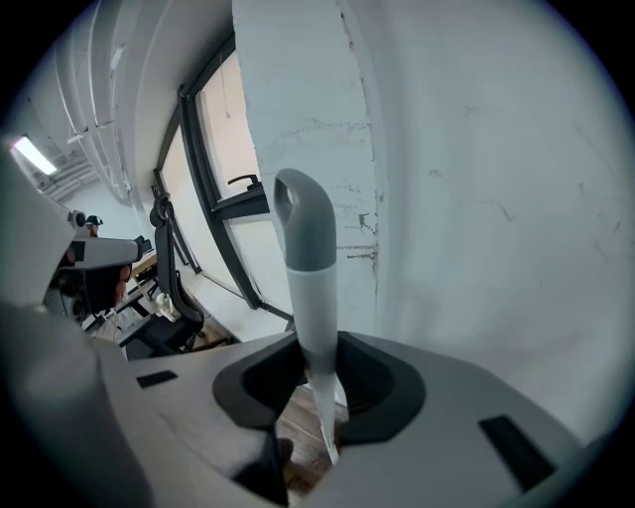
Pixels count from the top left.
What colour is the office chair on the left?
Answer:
Black
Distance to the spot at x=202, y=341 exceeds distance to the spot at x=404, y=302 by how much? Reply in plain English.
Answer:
Behind the spot at x=404, y=302, at a greater camera distance, sits the spot at x=202, y=341, by 33.2 inches.
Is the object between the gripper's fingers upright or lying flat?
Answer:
Upright
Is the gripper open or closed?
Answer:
The gripper is closed around an object.
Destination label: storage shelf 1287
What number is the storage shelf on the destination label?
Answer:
1287
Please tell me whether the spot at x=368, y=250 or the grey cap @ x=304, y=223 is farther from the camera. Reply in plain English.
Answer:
Of the spot at x=368, y=250 and the grey cap @ x=304, y=223, the one farther from the camera is the spot at x=368, y=250.
